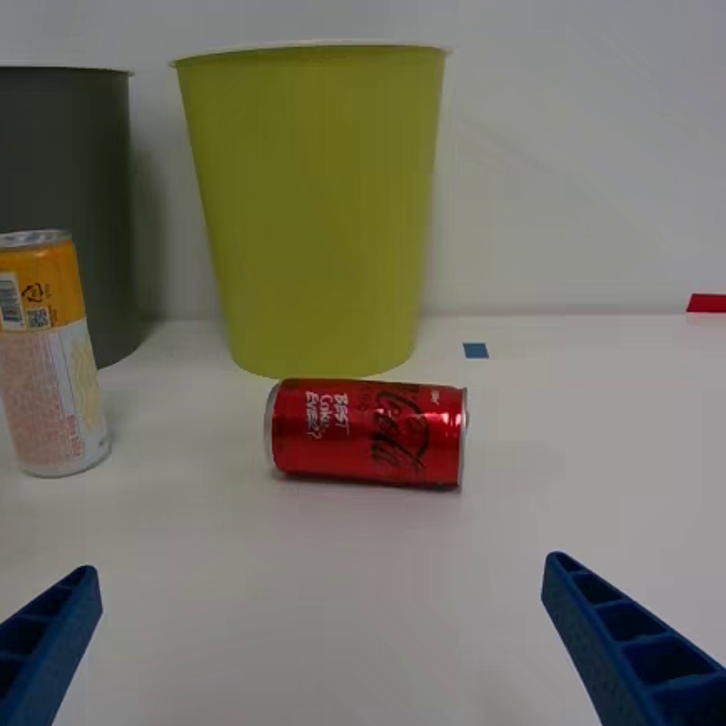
I'm curious how long the red can seen at (351, 429) is. In inches, please. Just the number.
=> 4
How wide must the gripper open to fit around the red can seen at (351, 429)? In inches, please. Just the number.
=> 2
Is the orange can seen at (32, 299) nearer to the camera than the light green bin seen at (316, 196), or the other way round?
=> orange can
At what distance from the camera does the red can seen at (351, 429) appear? In inches, please. Just the number.
=> 13
